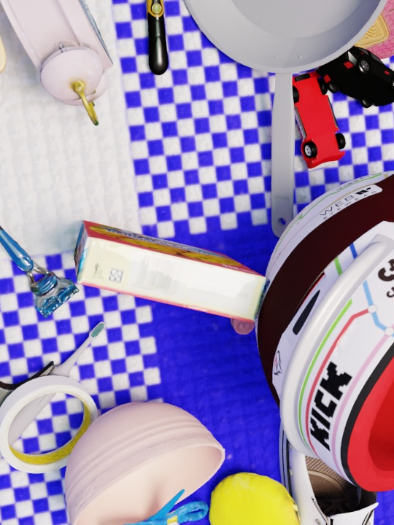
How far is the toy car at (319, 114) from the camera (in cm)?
63.9
